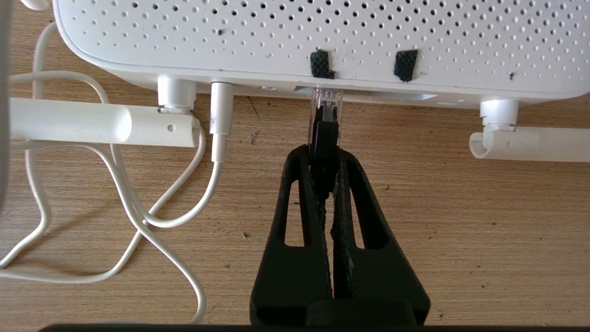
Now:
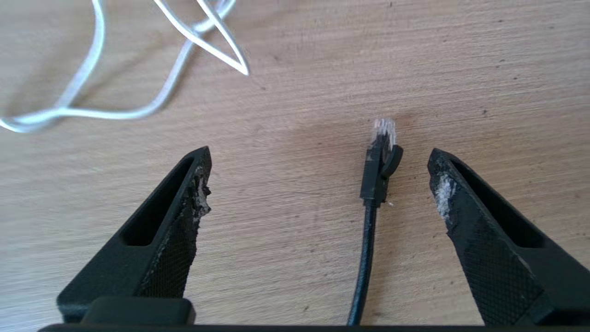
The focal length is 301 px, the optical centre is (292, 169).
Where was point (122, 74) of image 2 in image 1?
[81, 231]
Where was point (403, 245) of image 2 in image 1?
out of view
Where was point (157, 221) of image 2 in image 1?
on the gripper
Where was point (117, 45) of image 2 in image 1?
[78, 196]
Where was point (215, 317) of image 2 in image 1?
out of view
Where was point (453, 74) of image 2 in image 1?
hidden
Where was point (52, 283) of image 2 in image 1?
out of view
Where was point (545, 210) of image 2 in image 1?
out of view
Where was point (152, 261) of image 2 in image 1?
on the gripper
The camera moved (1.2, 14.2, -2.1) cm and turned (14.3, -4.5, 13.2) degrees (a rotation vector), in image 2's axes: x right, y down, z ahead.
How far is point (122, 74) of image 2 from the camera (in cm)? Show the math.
In image 1: (81, 231)
Lens distortion: small
With the camera's turn undone = (81, 231) rotated by (-14.3, 4.5, -13.2) degrees = (124, 358)
Parallax in y = 358 - 74 = 284 px
Pixels from centre = 358 - 169 = 189 px
Depth = (focal length × move down - pixels from centre × move ahead) / parallax = (301 × 14.2 - 189 × (-2.1)) / 284 = (4274.2 - (-396.9)) / 284 = 4671.1 / 284 = 16.4 cm
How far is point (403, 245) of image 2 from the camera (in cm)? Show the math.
In image 1: out of view, so can't triangulate
Depth ≈ 14.8 cm
